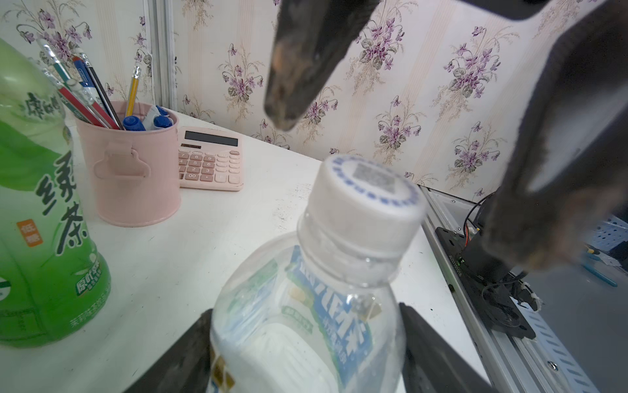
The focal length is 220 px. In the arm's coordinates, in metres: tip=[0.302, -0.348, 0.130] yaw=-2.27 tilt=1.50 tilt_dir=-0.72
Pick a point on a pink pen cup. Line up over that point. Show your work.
Pink pen cup: at (133, 173)
Spot straight below the gripper: below the picture
Gap right in the picture ≈ -0.179 m
Gap up in the picture ≈ 0.157 m
Picture right, in the arm's axes = (cos(yaw), sin(yaw)) = (cos(-2.27), sin(-2.27)) = (-0.644, -0.765)
Picture up, in the arm's axes = (-sin(yaw), cos(yaw)) = (0.765, -0.644)
Move = gap right * picture right + gap up * picture up = -0.179 * (-0.644, -0.765) + 0.157 * (0.765, -0.644) = (0.235, 0.036) m
New position = tip + move = (0.302, -0.348) + (0.235, 0.036) = (0.537, -0.312) m
Length of the move = sqrt(0.235^2 + 0.036^2) = 0.238 m
Lined up before moving (within 0.02 m)? 0.238 >= 0.02, so no
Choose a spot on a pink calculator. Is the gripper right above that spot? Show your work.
Pink calculator: at (208, 164)
Spot straight below the gripper: below the picture
Gap right in the picture ≈ -0.155 m
Gap up in the picture ≈ 0.304 m
Picture right, in the arm's axes = (cos(yaw), sin(yaw)) = (cos(-2.27), sin(-2.27)) = (-0.644, -0.765)
Picture up, in the arm's axes = (-sin(yaw), cos(yaw)) = (0.765, -0.644)
Move = gap right * picture right + gap up * picture up = -0.155 * (-0.644, -0.765) + 0.304 * (0.765, -0.644) = (0.332, -0.077) m
New position = tip + move = (0.302, -0.348) + (0.332, -0.077) = (0.634, -0.425) m
Length of the move = sqrt(0.332^2 + (-0.077)^2) = 0.341 m
Lined up (within 0.02 m)? 0.341 >= 0.02, so no
